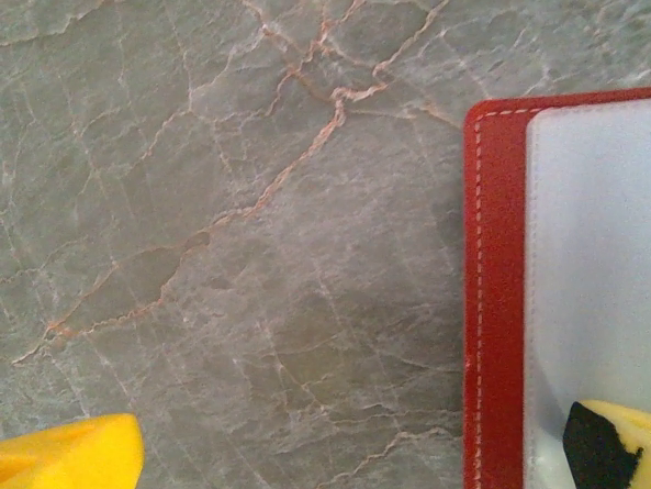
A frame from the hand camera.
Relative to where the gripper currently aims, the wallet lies 51 millimeters right and 46 millimeters up.
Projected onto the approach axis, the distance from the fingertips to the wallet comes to 23 millimeters.
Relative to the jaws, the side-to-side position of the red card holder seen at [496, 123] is 33 millimeters right.
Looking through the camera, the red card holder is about 100 millimeters away.
